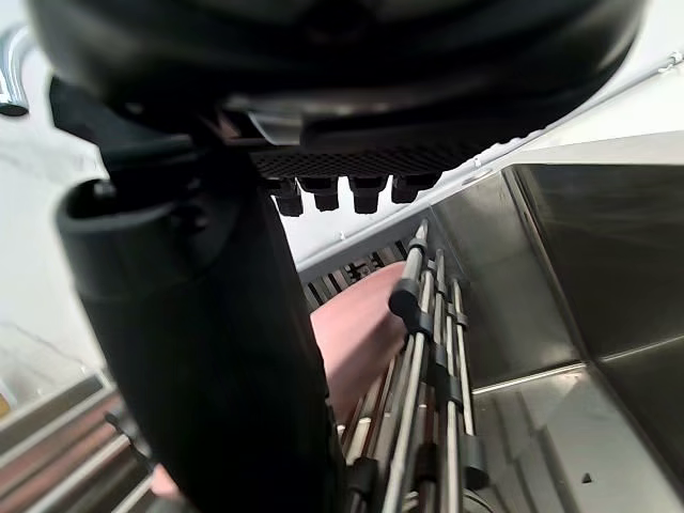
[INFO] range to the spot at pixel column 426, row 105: 0.058 m
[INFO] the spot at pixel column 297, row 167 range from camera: 0.073 m
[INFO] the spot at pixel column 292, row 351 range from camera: 0.065 m
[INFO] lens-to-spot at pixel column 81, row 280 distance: 0.046 m
